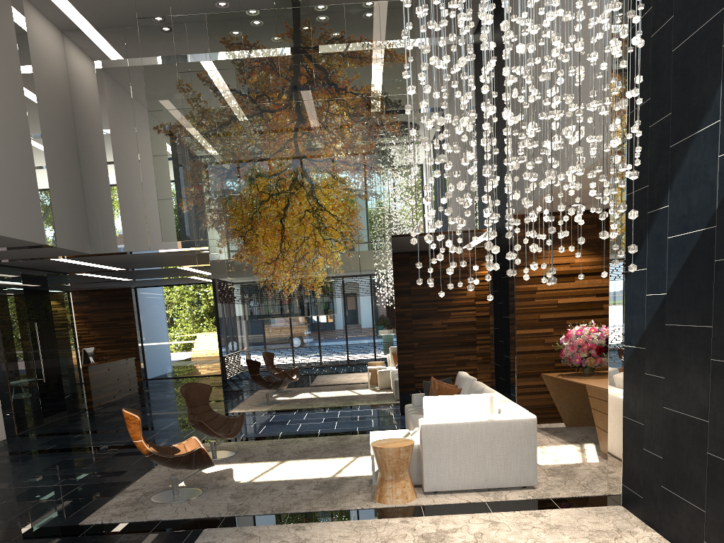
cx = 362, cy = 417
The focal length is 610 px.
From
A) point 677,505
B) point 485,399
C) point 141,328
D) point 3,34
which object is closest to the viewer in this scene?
point 677,505

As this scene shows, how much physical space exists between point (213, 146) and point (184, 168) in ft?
1.63

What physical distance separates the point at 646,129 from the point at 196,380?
15276mm

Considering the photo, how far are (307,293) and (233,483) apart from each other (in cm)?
335

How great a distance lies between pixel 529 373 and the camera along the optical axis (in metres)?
8.25

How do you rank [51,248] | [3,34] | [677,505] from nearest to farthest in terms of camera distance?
[677,505]
[3,34]
[51,248]

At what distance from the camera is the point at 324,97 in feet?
26.6

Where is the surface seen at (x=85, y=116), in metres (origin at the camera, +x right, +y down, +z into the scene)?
(-4.10, -4.47, 9.03)

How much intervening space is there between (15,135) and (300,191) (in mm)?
3533

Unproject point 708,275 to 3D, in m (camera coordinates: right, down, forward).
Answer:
(2.00, -0.82, 3.53)

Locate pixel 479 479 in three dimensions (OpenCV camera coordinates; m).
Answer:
(1.06, 0.56, 5.50)

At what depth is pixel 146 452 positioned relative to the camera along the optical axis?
570cm

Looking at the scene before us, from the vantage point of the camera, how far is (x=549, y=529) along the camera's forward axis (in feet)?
14.9

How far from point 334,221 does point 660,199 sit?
5.10m

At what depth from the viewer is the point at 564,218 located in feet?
11.5

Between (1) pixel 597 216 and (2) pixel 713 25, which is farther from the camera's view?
(1) pixel 597 216

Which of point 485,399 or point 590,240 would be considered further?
point 590,240

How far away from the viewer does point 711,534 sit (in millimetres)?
3647

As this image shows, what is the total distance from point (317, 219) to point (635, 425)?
5401mm

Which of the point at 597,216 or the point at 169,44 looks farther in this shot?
the point at 169,44

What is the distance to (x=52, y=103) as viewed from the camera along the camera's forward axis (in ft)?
27.6

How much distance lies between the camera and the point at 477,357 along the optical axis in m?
12.5

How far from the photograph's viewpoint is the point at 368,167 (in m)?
8.26
